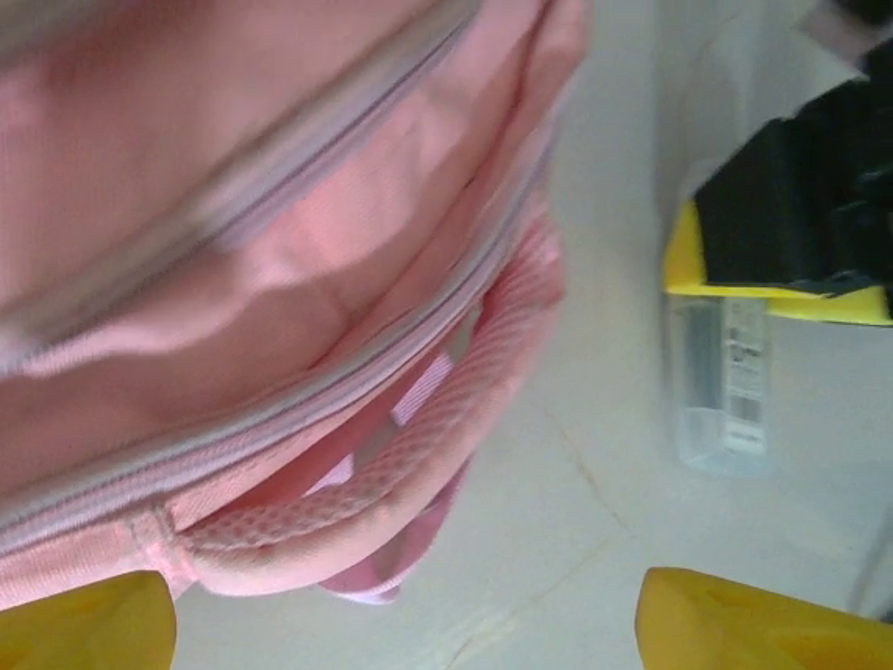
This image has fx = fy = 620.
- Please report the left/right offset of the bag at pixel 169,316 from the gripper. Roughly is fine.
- 0.05 m left
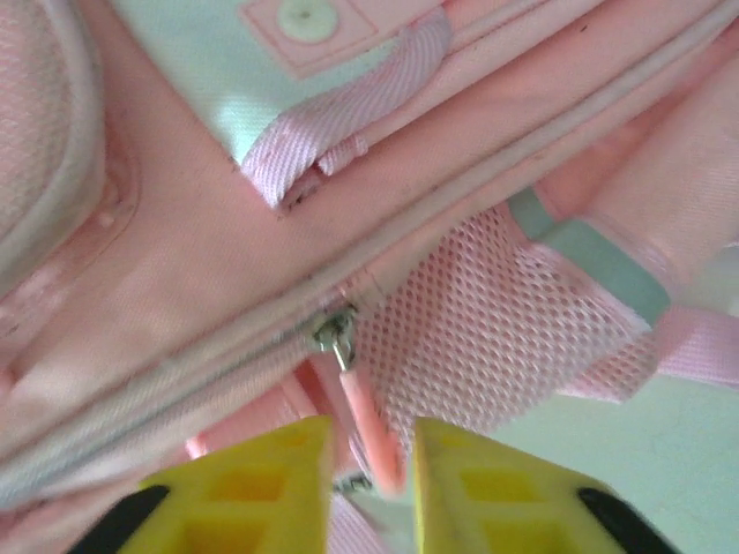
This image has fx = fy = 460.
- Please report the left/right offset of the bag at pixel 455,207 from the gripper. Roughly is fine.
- 0.02 m right
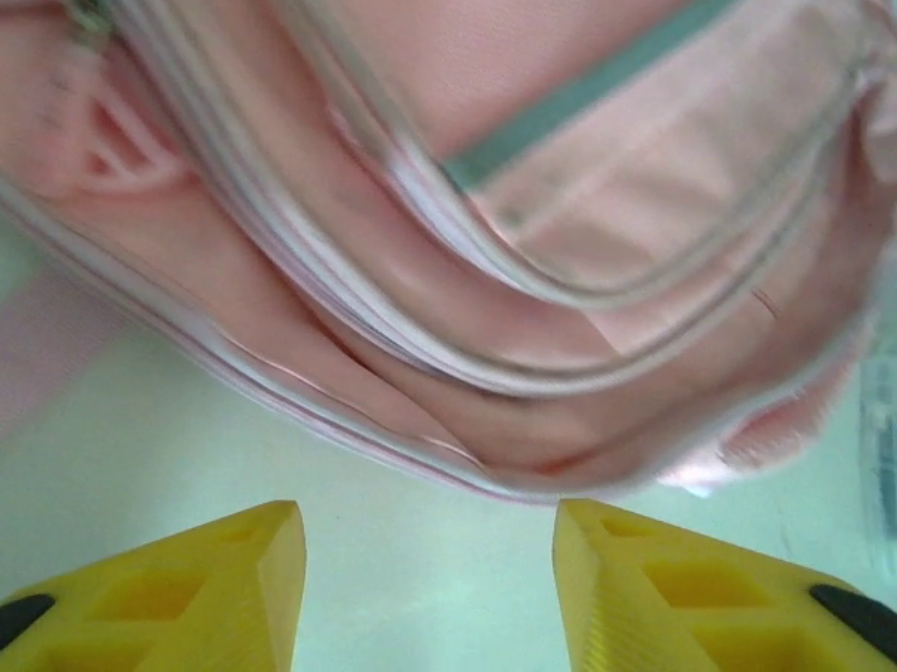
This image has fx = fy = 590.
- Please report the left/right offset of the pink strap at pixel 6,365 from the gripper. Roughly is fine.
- 0.11 m left
